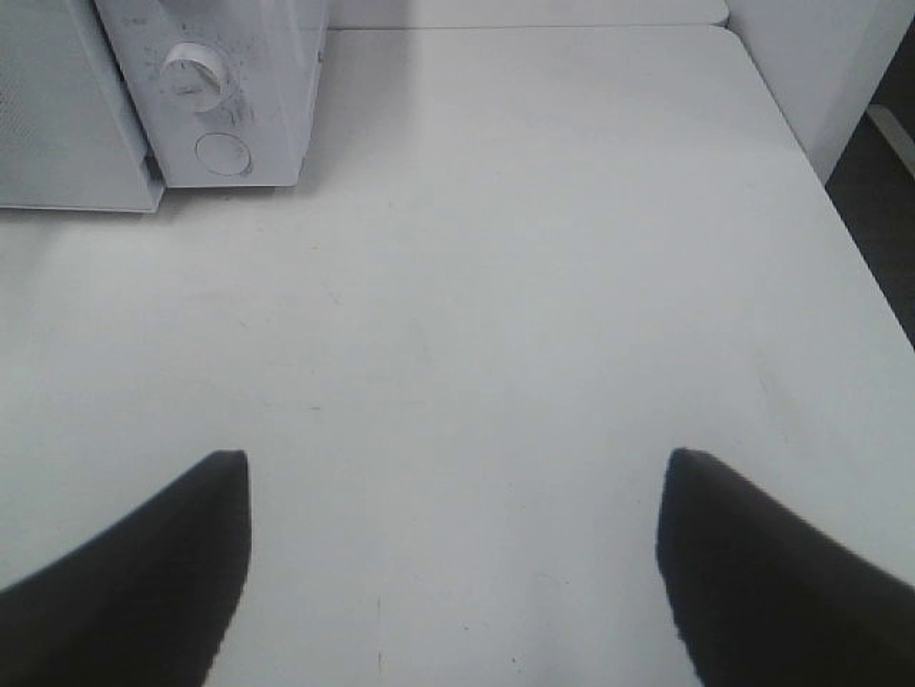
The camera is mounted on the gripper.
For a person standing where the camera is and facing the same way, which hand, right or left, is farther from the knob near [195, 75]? Right.
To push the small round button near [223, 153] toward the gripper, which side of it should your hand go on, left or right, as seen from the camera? Left.
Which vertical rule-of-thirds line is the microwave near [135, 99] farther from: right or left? Right.
